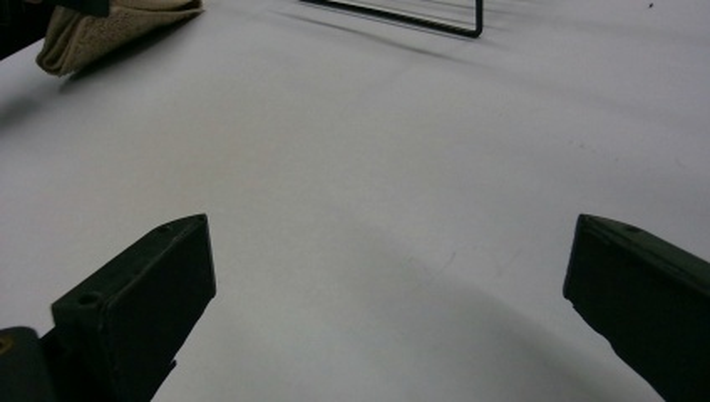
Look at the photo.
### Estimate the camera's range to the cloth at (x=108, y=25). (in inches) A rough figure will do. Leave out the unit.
14

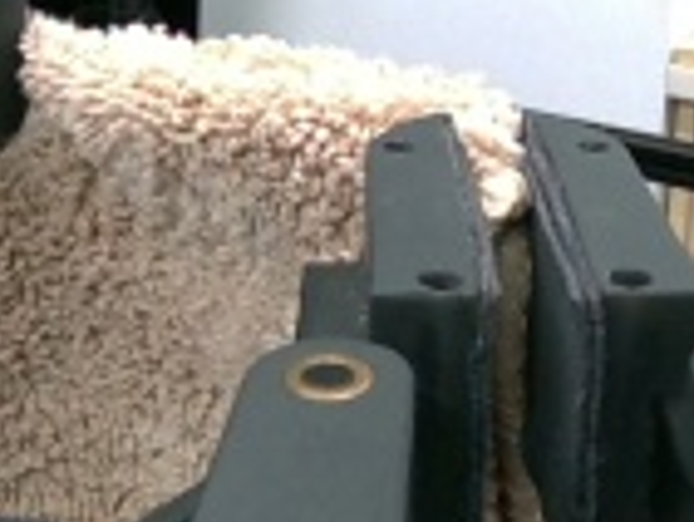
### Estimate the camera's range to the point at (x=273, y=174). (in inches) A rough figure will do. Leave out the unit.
5

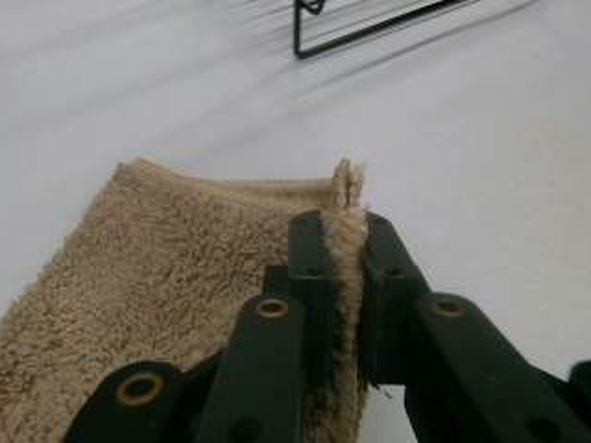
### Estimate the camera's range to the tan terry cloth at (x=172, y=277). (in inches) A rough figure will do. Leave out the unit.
6

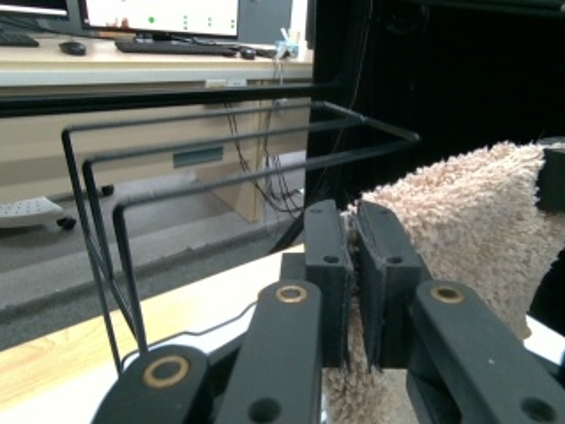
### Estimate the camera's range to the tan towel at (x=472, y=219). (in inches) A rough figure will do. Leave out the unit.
5

